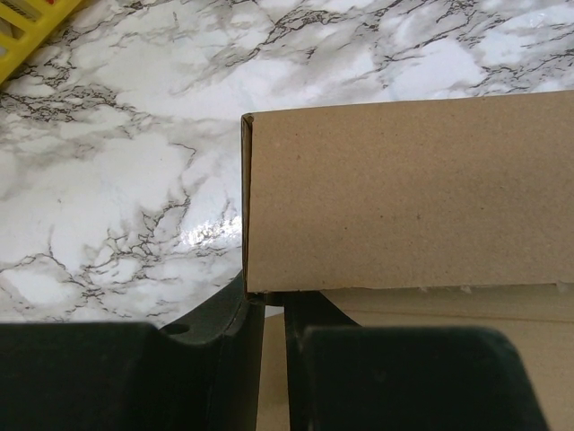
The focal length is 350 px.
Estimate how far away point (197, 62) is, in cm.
20.1
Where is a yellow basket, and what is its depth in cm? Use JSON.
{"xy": [29, 21], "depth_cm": 19.4}
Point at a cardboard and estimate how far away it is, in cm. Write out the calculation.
Pixel: (429, 193)
Edges: (406, 102), (412, 286)
Size in the image = sqrt((412 - 406)**2 + (286 - 102)**2) = 184 px
Real size ~ 4.5 cm
Distance = focal length * real size / size in the image = 350 * 4.5 / 184 = 8.6 cm
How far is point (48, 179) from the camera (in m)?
0.215
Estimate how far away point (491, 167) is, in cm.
8.2
